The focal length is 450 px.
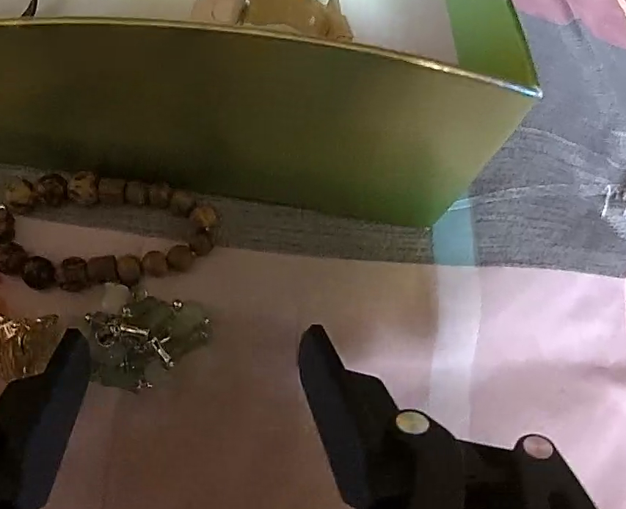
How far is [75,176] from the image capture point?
0.13 meters

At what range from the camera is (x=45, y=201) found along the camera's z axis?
0.426 feet

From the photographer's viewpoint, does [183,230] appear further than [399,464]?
Yes

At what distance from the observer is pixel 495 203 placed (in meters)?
0.16

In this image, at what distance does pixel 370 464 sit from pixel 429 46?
150mm

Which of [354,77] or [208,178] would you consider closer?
[354,77]

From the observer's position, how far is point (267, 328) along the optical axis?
132mm

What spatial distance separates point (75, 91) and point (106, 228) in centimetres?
5.1

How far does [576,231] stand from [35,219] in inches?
8.05

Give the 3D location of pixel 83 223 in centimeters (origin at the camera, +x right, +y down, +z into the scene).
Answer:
(-7.4, -1.0, 13.2)

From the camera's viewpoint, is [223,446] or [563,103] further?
[563,103]

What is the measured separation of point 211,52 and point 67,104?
1.85 inches

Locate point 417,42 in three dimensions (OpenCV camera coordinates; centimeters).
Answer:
(4.8, -8.6, 17.3)

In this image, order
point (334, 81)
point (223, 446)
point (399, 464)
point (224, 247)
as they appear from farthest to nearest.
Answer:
point (224, 247) → point (223, 446) → point (334, 81) → point (399, 464)

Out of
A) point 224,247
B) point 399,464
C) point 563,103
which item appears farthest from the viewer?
point 563,103

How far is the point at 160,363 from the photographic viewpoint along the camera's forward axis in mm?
121

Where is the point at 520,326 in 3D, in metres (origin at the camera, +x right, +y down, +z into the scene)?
(0.074, 0.025, 0.146)

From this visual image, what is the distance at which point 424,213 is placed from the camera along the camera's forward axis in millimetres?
142

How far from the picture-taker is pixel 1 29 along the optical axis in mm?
73

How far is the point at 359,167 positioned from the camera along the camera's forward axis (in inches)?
4.77

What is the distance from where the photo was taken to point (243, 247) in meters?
0.14

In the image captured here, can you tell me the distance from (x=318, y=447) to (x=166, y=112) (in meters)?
0.10

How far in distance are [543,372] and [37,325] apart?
0.17 metres
